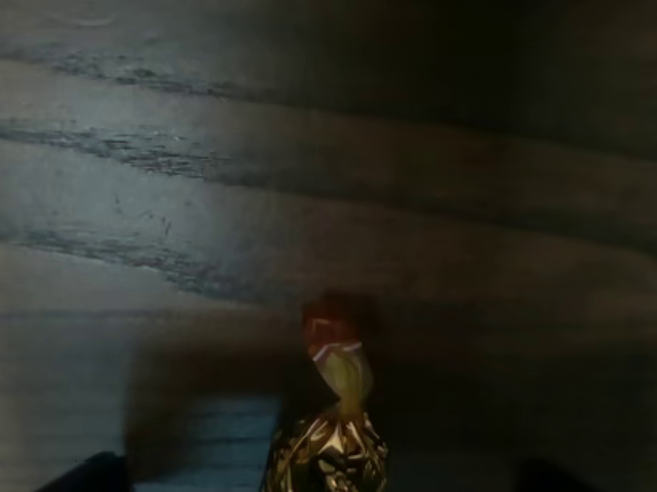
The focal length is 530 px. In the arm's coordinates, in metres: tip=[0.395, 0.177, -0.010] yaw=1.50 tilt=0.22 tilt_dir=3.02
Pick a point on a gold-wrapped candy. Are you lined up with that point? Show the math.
Gold-wrapped candy: at (326, 465)
Where the gripper would land: (331, 454)
Gap right in the image ≈ -0.001 m
Gap up in the image ≈ 0.005 m (measured in the arm's xy plane; from this camera angle, the point appears below the landing spot)
Image right, in the arm's axes = (cos(yaw), sin(yaw)) = (cos(1.50), sin(1.50)) = (0.071, 0.997)
Image up, in the arm's axes = (-sin(yaw), cos(yaw)) = (-0.997, 0.071)
Move = gap right × image right + gap up × image up = -0.001 × (0.071, 0.997) + 0.005 × (-0.997, 0.071) = (-0.005, -0.001) m
Target = tip + move = (0.395, 0.177) + (-0.005, -0.001) = (0.390, 0.176) m
Distance to move = √((-0.005)² + (-0.001)²) = 0.005 m
Lined up (within 0.02 m)? 0.005 < 0.02, so yes
